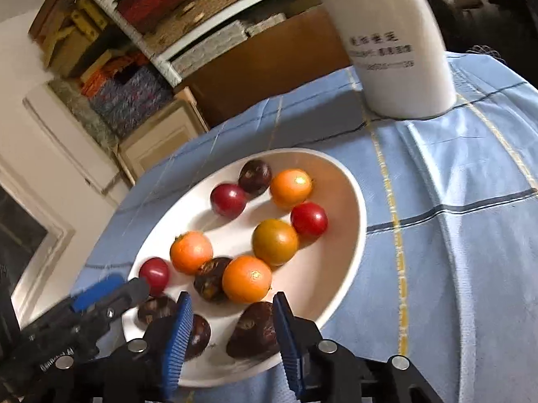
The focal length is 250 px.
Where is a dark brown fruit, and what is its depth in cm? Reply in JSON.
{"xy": [206, 284], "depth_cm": 20.5}
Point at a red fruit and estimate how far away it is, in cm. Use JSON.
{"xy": [227, 197], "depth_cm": 26.8}
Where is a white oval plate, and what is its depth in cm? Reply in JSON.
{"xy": [315, 280], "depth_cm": 17.5}
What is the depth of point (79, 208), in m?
1.256
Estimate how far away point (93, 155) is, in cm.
133.4
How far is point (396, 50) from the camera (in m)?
0.169
